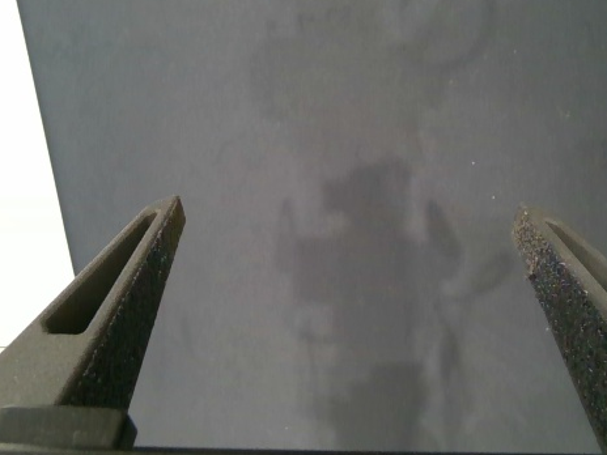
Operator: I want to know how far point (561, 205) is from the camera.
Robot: 29.2cm.
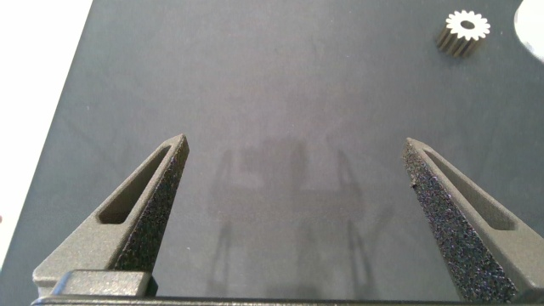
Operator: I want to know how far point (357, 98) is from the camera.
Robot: 28.5cm.
